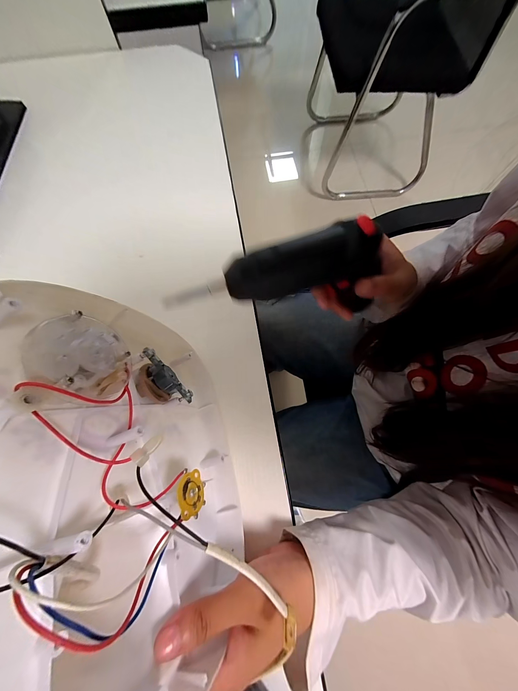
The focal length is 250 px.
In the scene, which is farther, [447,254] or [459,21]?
[459,21]

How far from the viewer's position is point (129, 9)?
1.436 ft

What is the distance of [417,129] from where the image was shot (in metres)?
1.350

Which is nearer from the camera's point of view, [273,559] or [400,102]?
[273,559]

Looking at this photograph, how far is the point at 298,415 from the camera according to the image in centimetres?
49.5

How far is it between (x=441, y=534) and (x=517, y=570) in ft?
0.165

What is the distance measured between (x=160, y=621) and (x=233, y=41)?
8.375 feet

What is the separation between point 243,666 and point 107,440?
0.155 metres

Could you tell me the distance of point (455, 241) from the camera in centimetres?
29.2

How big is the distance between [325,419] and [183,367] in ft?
1.012

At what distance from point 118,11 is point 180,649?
2.794ft

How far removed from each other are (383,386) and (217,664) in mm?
328

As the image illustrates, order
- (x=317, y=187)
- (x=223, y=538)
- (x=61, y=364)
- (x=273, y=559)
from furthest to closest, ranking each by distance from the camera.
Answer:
(x=317, y=187) > (x=223, y=538) > (x=273, y=559) > (x=61, y=364)

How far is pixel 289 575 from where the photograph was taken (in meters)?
0.166

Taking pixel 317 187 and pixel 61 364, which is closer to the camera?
pixel 61 364

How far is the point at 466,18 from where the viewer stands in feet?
2.444

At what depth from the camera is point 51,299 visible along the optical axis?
150 millimetres

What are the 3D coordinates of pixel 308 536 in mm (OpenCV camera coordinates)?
(39, 152, 196)

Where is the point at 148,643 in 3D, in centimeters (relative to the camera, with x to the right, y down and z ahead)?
(-6.3, 17.0, 14.0)

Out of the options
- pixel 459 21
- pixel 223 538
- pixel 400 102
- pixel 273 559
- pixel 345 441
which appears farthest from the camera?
pixel 400 102

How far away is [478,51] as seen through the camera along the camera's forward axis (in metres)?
0.793

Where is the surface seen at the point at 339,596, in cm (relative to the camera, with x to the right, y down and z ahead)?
(5.5, 17.3, 17.0)

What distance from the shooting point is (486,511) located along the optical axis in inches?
8.98
